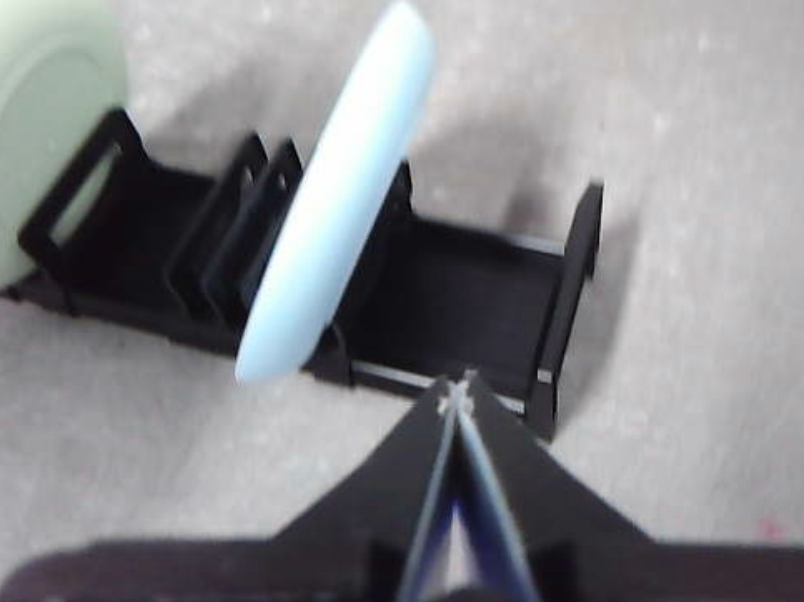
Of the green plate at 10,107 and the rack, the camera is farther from the rack.
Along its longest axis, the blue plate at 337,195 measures 174 mm.
